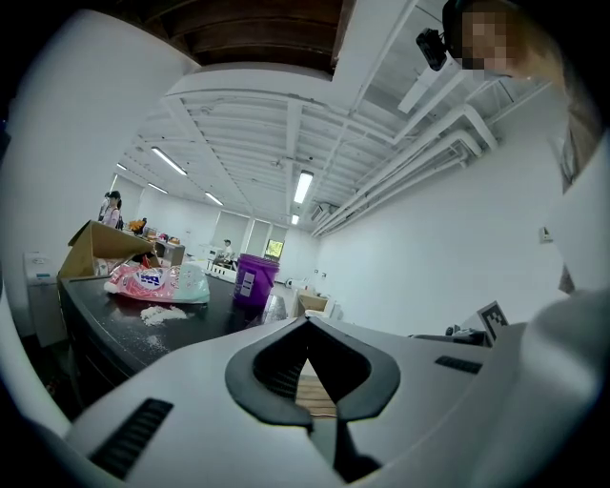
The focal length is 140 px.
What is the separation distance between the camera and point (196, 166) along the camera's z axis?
2.84 meters

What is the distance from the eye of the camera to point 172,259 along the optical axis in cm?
297.1

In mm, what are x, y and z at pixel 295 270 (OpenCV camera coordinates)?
(-263, 752, 4537)

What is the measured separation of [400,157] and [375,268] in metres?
1.49

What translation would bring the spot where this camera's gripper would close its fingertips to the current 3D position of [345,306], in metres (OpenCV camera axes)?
(0.747, 1.045, 2.374)

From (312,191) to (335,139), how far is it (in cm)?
134.1

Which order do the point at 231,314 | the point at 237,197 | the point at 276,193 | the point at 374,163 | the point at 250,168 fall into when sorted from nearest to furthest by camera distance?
the point at 231,314, the point at 374,163, the point at 250,168, the point at 276,193, the point at 237,197

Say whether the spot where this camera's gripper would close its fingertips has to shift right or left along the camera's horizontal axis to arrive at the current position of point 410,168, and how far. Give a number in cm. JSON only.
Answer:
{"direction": "right", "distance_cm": 108.2}

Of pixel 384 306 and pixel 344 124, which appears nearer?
pixel 344 124

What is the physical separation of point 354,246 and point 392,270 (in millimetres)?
1226

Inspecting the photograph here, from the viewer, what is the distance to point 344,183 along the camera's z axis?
99.01 inches

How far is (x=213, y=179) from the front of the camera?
344.5cm

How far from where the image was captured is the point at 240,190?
394.2 cm

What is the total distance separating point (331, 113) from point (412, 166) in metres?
0.94

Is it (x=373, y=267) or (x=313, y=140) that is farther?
(x=373, y=267)

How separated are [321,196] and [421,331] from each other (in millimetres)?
3070

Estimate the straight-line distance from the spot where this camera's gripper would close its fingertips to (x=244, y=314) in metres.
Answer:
0.37

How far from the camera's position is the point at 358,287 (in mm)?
2273

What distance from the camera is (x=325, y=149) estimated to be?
5.917ft

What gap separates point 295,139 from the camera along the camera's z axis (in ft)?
5.25

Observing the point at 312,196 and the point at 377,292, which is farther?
the point at 312,196

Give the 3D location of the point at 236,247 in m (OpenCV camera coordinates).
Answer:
(-2.140, 0.023, 4.350)

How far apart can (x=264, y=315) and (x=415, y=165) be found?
1744 millimetres

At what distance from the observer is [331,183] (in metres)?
2.65

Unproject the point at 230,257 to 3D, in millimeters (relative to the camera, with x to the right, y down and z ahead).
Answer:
(-2360, 358, 4310)

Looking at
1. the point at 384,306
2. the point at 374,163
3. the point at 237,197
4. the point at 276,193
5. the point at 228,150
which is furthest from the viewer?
the point at 237,197

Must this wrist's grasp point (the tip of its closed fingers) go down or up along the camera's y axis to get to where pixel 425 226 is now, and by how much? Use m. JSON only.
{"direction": "up", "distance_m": 0.271}
